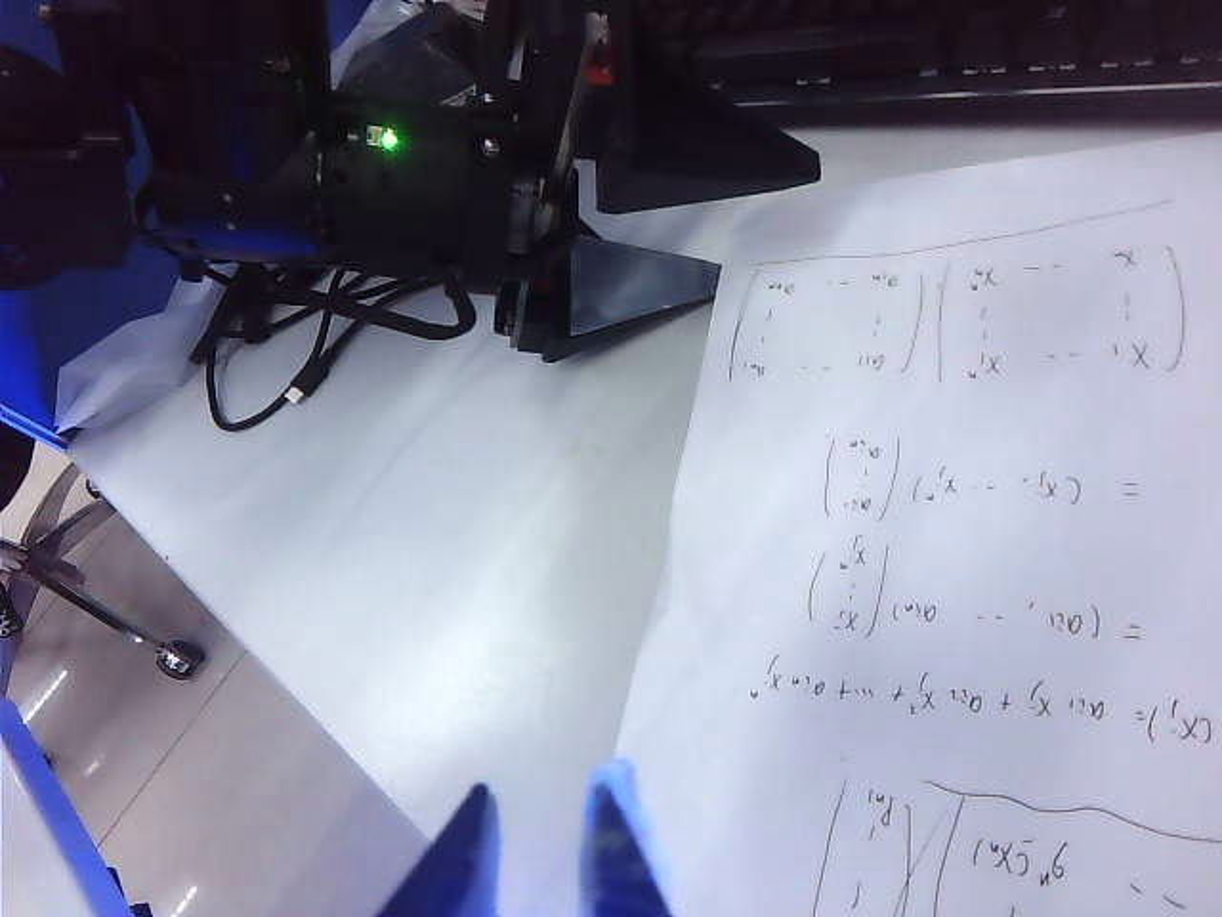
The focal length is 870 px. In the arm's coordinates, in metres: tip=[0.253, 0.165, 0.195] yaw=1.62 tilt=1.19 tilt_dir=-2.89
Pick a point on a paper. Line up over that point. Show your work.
Paper: pixel (927, 686)
Spot straight below the gripper: below the image
Gap right in the image ≈ 0.020 m
Gap up in the image ≈ 0.066 m
Image right, in the arm's axes = (cos(yaw), sin(yaw)) = (cos(1.62), sin(1.62)) = (-0.049, 0.999)
Image up, in the arm's axes = (-sin(yaw), cos(yaw)) = (-0.999, -0.049)
Move = gap right × image right + gap up × image up = 0.020 × (-0.049, 0.999) + 0.066 × (-0.999, -0.049) = (-0.067, 0.017) m
Goal = tip + move = (0.253, 0.165) + (-0.067, 0.017) = (0.186, 0.182) m
Length of the move = √((-0.067)² + 0.017²) = 0.069 m
Already lined up (within 0.02 m)? 0.069 ≥ 0.02, so no
